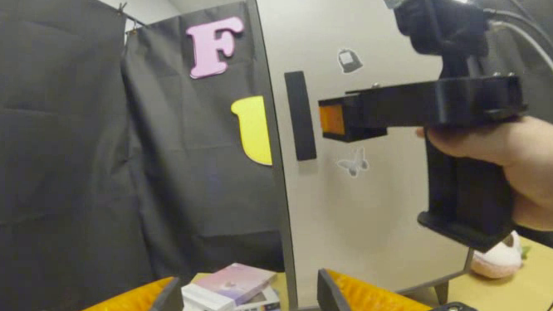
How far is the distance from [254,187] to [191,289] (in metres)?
0.509

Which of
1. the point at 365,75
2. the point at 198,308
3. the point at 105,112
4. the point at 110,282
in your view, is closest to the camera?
the point at 365,75

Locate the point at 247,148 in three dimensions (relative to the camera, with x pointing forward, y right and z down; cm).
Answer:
(102.8, -11.1, -2.9)

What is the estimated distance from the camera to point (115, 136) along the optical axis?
952mm

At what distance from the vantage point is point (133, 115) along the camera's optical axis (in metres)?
1.040

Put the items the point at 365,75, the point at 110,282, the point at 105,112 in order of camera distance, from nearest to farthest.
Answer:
the point at 365,75 → the point at 110,282 → the point at 105,112

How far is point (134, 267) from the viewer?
35.15 inches

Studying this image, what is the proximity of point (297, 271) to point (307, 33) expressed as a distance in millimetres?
471

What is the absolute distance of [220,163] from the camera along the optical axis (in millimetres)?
1027

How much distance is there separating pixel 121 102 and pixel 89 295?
0.955 meters

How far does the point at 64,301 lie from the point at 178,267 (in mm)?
537

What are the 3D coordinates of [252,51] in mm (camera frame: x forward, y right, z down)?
(1077, -98, -515)

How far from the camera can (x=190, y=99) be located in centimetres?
106.9

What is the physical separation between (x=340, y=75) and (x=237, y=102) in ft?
2.307

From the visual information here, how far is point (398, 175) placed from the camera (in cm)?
41.2

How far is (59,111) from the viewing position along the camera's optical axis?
0.696 m

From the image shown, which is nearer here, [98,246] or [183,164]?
[98,246]

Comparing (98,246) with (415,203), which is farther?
(98,246)

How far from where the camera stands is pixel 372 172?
0.413 m

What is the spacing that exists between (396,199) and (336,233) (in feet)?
0.393

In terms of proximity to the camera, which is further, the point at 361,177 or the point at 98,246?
the point at 98,246

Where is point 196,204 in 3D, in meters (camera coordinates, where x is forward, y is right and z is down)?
(1.008, -0.314, 0.227)

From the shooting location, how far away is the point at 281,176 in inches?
16.59
